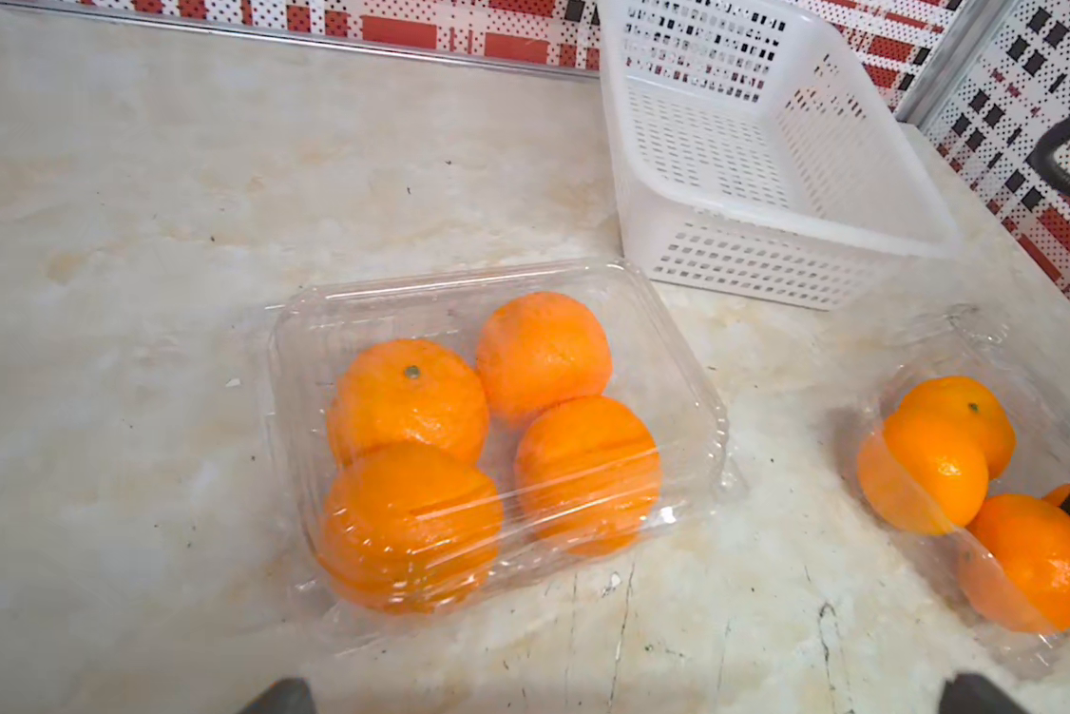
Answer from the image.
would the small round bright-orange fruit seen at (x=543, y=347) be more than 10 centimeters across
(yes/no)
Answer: no
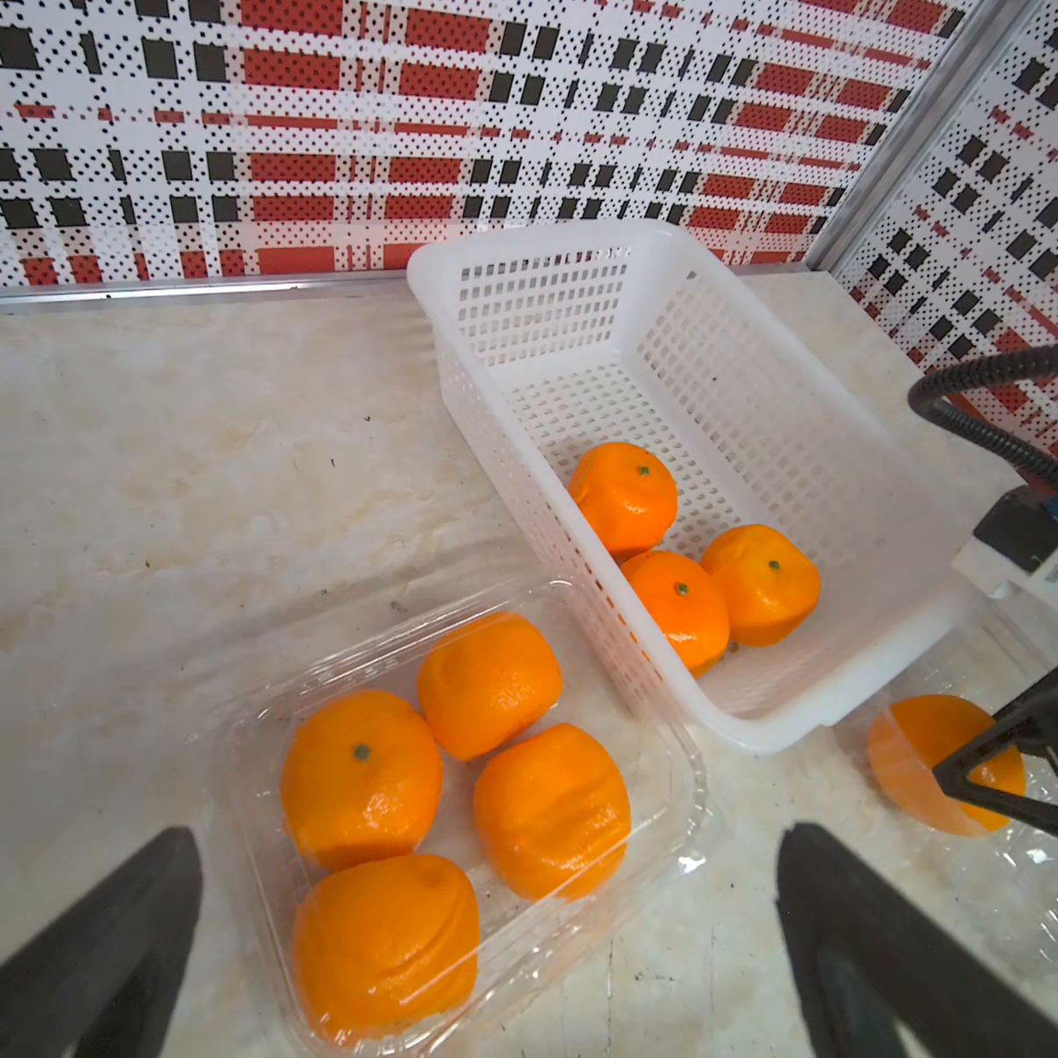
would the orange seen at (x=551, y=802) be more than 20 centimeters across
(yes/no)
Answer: no
